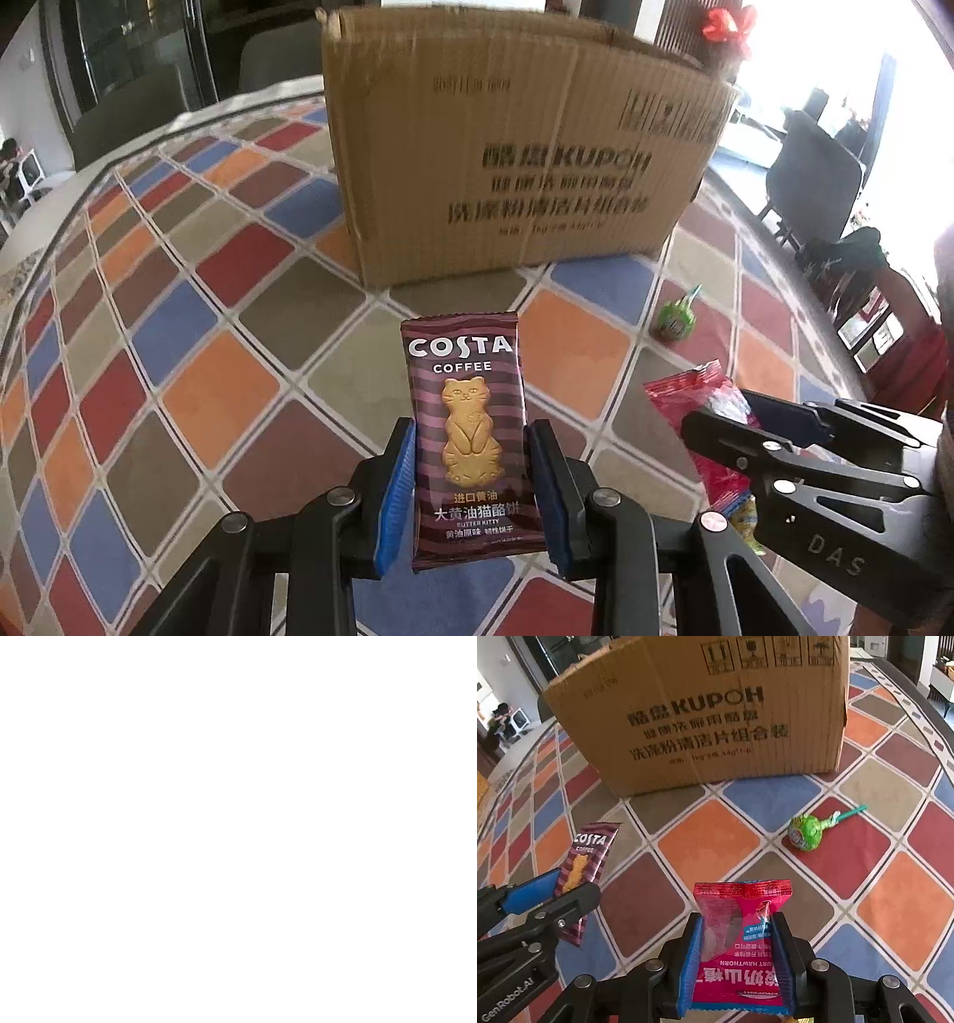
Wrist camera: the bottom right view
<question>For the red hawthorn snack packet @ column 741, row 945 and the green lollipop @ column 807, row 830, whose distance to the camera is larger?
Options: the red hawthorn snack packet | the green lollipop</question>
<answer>the green lollipop</answer>
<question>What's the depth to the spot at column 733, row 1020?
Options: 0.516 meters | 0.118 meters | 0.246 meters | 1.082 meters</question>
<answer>0.118 meters</answer>
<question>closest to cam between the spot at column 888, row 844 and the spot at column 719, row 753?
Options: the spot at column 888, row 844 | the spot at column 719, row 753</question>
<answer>the spot at column 888, row 844</answer>
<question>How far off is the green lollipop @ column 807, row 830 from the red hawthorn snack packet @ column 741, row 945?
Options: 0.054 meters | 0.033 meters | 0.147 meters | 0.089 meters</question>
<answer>0.089 meters</answer>
